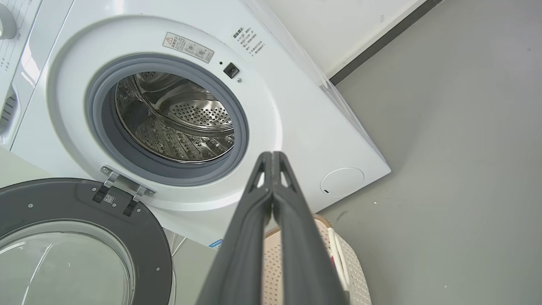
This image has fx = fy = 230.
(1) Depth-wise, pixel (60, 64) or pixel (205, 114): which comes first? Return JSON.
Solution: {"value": "pixel (60, 64)"}
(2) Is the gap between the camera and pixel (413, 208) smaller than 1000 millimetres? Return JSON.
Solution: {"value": true}
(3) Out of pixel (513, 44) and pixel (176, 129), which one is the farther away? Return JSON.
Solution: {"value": "pixel (176, 129)"}
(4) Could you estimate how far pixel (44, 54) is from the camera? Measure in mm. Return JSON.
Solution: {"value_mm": 364}
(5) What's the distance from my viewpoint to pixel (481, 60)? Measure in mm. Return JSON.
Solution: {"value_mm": 601}
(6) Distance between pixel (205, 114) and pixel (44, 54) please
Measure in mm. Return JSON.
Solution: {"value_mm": 542}
